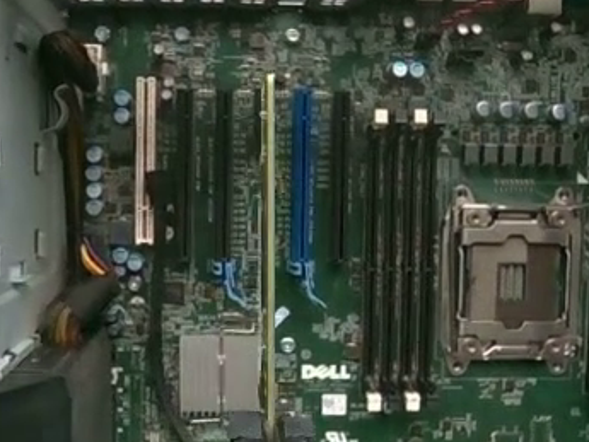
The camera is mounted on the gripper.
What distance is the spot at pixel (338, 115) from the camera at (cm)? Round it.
35 centimetres.
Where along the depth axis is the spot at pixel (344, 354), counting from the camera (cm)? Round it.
37 centimetres.
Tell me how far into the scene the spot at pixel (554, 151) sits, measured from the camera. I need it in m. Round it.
0.37 metres.
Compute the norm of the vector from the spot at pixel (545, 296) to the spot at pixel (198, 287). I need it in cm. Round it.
19 centimetres.
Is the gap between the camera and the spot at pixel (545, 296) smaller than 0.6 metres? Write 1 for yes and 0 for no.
1
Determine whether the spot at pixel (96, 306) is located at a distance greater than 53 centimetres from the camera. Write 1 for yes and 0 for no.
0
